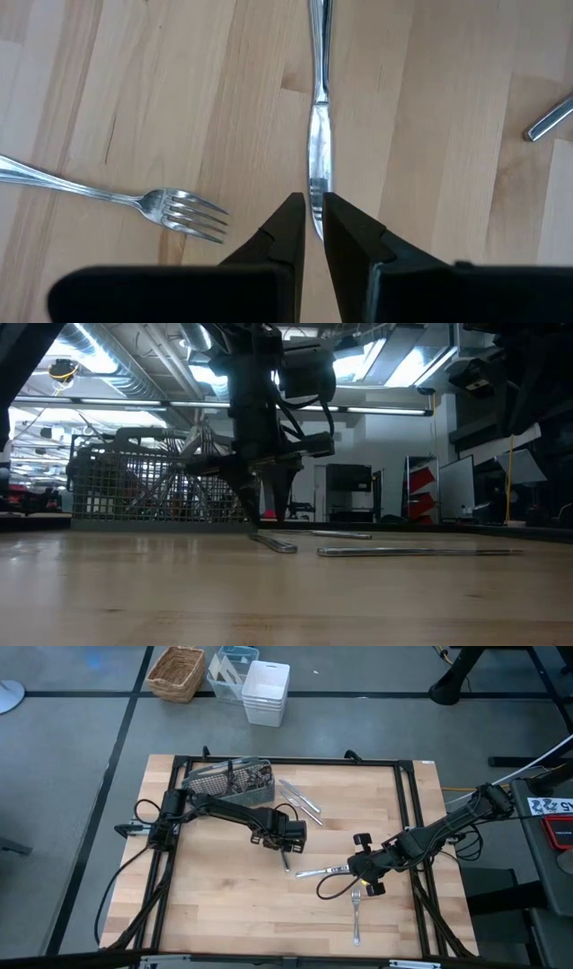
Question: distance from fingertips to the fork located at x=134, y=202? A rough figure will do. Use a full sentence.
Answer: From the end effector fingertips to the fork located at x=134, y=202 it is 15 cm.

